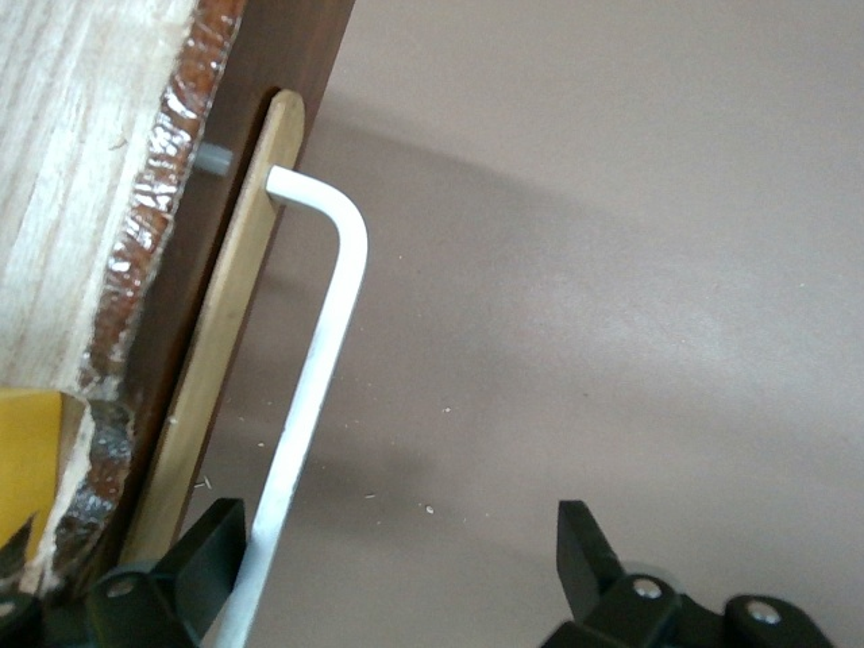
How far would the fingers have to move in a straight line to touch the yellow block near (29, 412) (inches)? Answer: 4.1
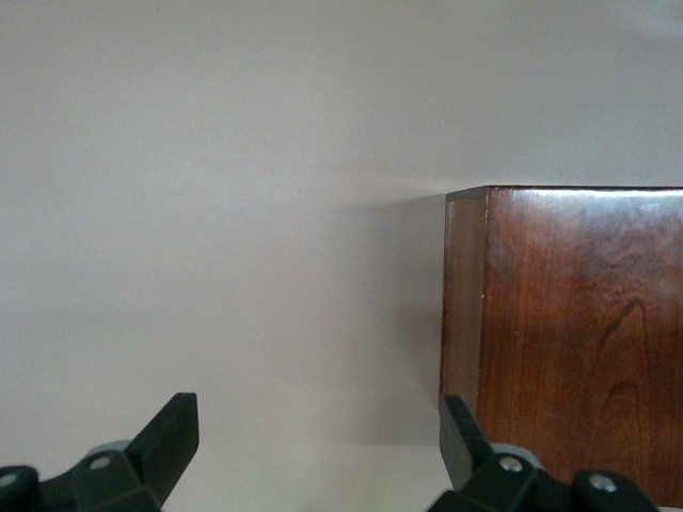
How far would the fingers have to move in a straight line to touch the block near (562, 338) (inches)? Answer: 14.0
